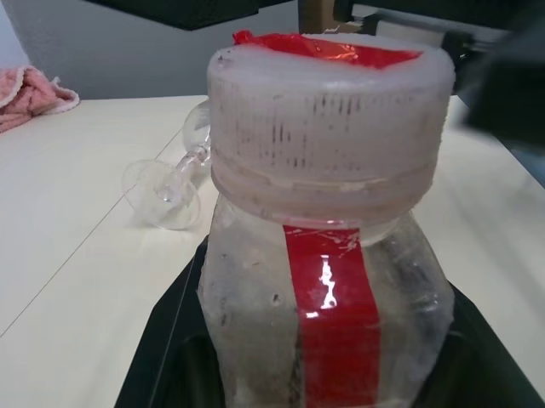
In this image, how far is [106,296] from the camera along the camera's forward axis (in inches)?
9.29

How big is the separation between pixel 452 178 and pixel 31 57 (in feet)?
2.788

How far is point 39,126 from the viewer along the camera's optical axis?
56.1cm

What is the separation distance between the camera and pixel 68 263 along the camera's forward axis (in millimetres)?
268

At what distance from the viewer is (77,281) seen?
25.0cm

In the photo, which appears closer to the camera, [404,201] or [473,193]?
[404,201]

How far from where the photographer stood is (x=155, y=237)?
0.931ft

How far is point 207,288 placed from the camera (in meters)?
0.064

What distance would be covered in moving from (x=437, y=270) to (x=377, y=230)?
0.055 feet

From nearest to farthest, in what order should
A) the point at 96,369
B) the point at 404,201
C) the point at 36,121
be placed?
1. the point at 404,201
2. the point at 96,369
3. the point at 36,121

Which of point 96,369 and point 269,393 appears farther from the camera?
point 96,369

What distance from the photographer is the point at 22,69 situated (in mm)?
580

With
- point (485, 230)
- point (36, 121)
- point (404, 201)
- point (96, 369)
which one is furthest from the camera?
point (36, 121)

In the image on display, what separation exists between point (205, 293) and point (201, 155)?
291 millimetres

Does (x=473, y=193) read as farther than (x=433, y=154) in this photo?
Yes

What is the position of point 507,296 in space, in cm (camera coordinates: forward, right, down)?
(21.0, 14.8, 5.7)

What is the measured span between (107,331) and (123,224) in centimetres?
11.4

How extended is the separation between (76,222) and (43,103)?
414 millimetres

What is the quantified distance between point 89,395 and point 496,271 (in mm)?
261

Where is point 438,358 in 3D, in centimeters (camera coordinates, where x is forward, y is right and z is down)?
(6.2, 3.1, 2.8)

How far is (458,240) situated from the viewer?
0.834ft

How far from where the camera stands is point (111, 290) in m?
0.240

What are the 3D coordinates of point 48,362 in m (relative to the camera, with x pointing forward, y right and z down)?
(0.197, -0.133, 0.093)
